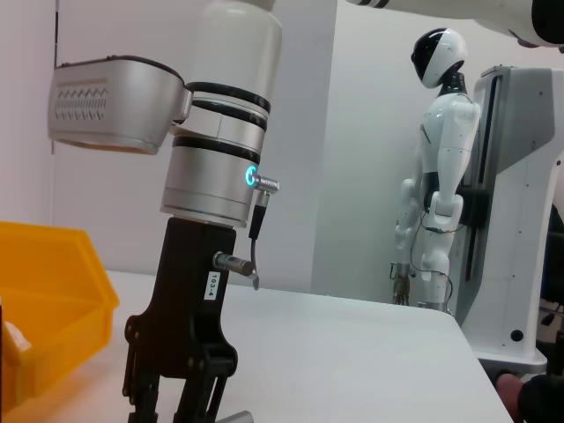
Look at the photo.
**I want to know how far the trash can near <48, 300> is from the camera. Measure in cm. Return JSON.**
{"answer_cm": 47.2}

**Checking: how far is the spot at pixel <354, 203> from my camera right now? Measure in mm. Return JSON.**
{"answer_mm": 2542}

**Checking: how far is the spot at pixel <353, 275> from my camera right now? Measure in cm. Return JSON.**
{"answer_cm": 258.4}

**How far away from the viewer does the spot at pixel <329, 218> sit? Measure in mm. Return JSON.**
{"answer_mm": 2561}

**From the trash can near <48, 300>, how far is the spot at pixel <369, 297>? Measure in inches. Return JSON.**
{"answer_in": 88.1}

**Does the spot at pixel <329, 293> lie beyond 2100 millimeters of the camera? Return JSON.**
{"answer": true}

